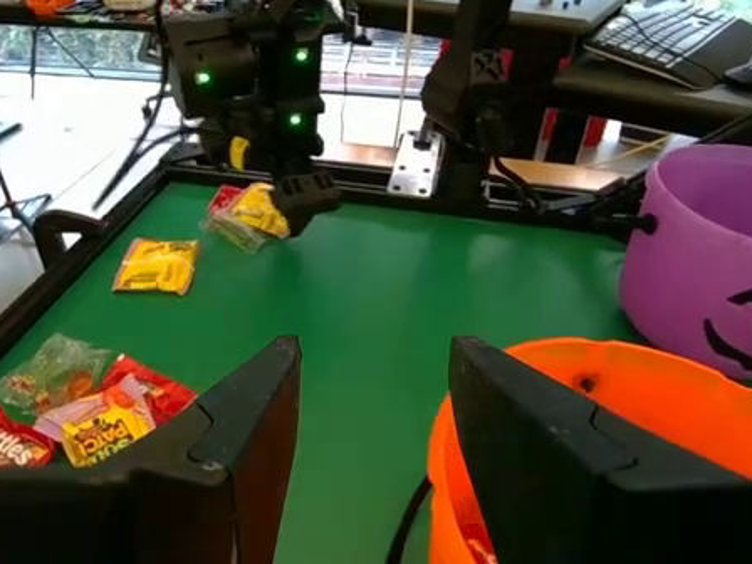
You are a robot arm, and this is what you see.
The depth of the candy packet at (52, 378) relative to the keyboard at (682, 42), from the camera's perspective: closer.
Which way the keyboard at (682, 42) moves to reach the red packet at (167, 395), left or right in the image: left.
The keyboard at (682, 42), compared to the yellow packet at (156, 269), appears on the right side in the image.
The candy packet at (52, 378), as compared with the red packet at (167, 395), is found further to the left in the image.
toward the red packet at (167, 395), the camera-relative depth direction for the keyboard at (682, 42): closer
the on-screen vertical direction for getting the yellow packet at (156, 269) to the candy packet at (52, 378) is down
